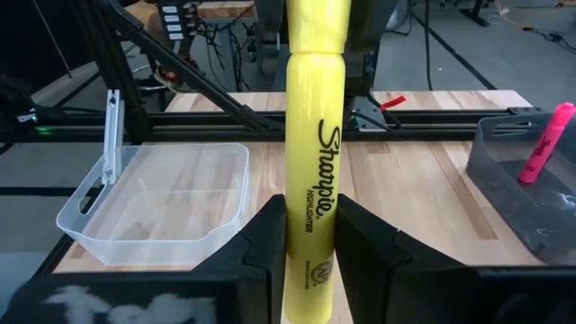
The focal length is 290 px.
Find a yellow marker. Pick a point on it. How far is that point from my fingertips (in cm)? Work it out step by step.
Where the fingertips would meet: at (314, 209), depth ≈ 10.9 cm
Yellow marker: at (317, 16), depth ≈ 7.4 cm
Ahead = object depth − fingertip depth = 7.4 − 10.9 = -3.5 cm
Right of the fingertips ≈ -0.3 cm
Down from the fingertips ≈ -5.5 cm
Straight-line distance = √(ahead² + right² + down²) = √((-3.5)² + (-0.3)² + (-5.5)²) = 6.5 cm
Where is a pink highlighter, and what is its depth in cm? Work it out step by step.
Location: (564, 112)
Opposite edges: (524, 183), (569, 103)
Size in pixels = √((569 − 524)² + (183 − 103)²) = 92 px
Physical size ≈ 12.4 cm
Distance from the camera = focal length × physical size / size in pixels = 290 × 12.4 / 92 = 39.1 cm
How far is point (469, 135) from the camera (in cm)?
50.4
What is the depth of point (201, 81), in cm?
46.4
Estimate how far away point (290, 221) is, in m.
0.094
